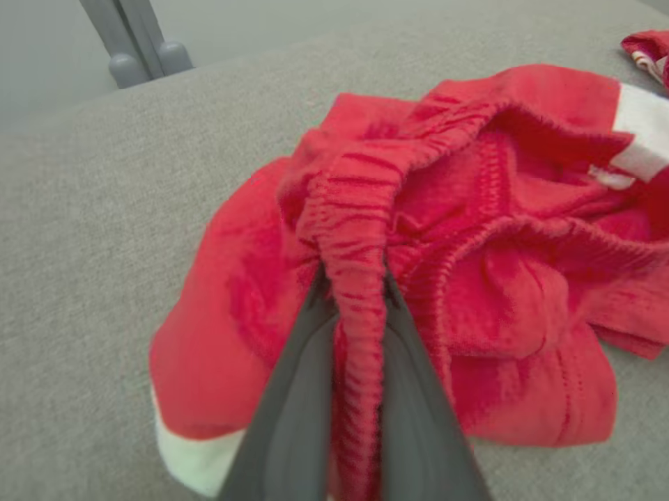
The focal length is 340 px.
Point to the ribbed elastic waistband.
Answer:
[355,230]

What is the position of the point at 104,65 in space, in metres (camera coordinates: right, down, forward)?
(-0.317, -0.256, 0.452)

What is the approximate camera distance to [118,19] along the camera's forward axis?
42.3 cm

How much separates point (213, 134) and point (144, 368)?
0.14 m

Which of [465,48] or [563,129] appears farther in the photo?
[465,48]

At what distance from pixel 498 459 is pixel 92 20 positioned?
589 millimetres

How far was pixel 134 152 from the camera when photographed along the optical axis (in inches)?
7.68

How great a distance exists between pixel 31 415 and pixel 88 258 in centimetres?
6.7

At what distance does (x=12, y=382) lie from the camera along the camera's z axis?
12.9cm

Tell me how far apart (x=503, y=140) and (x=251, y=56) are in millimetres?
225

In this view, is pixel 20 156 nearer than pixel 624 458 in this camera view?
No

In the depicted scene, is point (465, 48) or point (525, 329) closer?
point (525, 329)

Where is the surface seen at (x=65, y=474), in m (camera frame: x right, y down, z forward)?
(-0.093, 0.078, 0.116)

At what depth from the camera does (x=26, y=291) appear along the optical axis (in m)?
0.15

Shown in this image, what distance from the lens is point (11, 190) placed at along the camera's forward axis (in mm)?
180

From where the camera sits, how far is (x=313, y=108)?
21.6 cm

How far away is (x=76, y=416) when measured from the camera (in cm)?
12.5

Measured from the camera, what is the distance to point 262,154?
0.19 m
